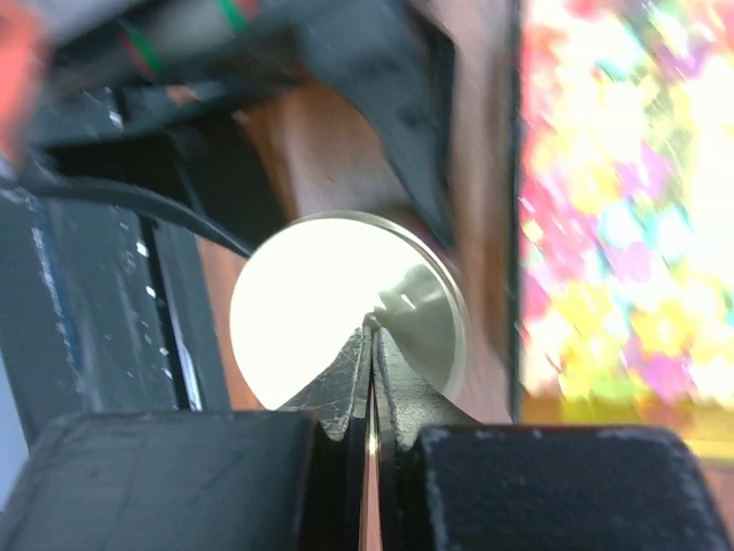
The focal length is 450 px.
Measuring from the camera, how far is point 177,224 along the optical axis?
17.2 centimetres

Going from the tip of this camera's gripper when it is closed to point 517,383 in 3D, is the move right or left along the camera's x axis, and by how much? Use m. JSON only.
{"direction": "right", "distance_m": 0.052}

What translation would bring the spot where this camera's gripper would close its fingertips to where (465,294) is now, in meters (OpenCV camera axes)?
(0.043, -0.012, 0.063)

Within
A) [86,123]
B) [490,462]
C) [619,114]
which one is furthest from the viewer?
[86,123]

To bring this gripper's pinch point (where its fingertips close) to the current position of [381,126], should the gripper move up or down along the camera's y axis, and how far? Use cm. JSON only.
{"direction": "up", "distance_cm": 6.2}

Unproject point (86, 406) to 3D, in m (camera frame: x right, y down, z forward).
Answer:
(-0.176, 0.075, 0.271)

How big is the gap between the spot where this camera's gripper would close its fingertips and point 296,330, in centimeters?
2.8

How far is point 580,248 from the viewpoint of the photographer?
0.601ft

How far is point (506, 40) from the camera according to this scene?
18.5 cm

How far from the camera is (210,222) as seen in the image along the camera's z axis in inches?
6.71

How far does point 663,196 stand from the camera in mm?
179

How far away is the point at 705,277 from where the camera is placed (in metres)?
0.181

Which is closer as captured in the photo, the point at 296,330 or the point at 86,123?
the point at 296,330

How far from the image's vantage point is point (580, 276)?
0.185 m

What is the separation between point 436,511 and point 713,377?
0.685 feet

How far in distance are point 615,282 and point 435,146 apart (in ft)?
0.332

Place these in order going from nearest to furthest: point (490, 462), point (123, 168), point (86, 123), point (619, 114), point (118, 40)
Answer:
point (490, 462) < point (118, 40) < point (123, 168) < point (619, 114) < point (86, 123)

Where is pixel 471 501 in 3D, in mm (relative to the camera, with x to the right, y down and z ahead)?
(6, 15, 30)

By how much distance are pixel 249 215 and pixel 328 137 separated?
0.173ft

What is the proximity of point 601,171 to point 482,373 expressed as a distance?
104 mm

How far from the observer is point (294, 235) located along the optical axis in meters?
0.152

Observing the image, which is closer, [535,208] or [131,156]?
[131,156]

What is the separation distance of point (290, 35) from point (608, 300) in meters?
0.157

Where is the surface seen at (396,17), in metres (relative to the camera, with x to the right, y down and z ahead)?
(0.004, -0.050, 0.084)

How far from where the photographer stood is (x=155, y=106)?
0.733 feet

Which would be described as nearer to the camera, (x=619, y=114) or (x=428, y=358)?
(x=428, y=358)

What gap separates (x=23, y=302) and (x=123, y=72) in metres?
0.224
